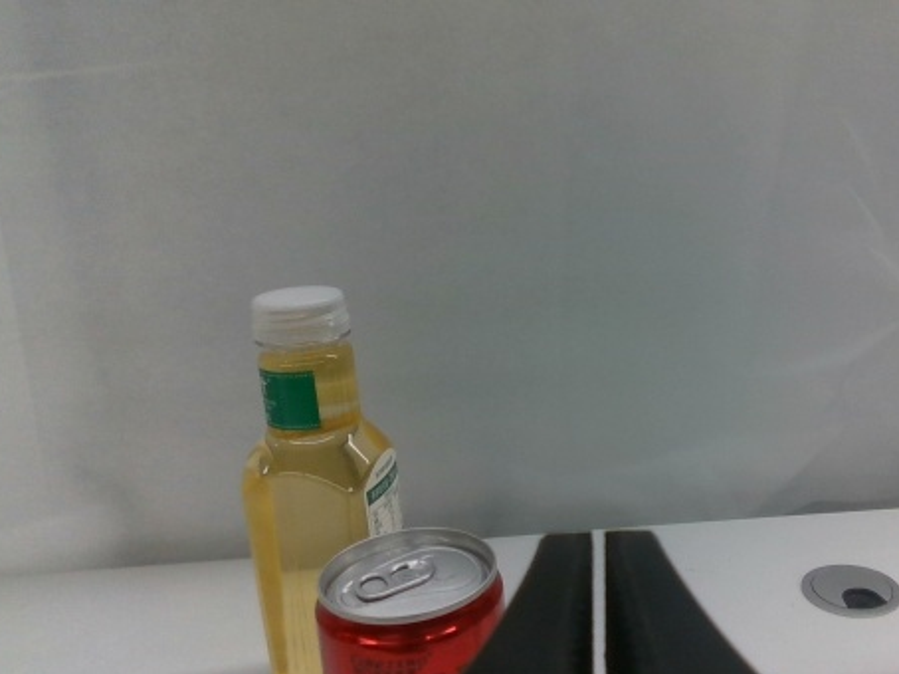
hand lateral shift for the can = left 2.1 in
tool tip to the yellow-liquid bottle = 11.7 in
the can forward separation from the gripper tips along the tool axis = 4.9 in
